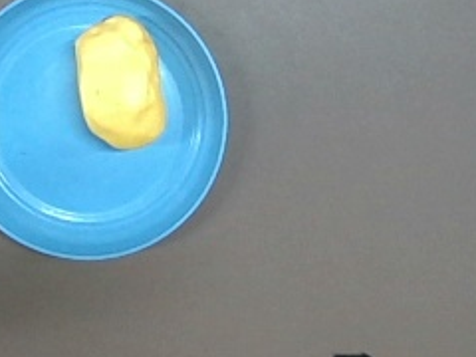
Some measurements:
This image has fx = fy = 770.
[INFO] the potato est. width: 57 millimeters
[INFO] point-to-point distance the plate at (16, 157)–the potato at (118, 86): 103 millimeters
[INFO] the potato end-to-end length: 92 millimeters
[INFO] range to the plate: 557 millimeters
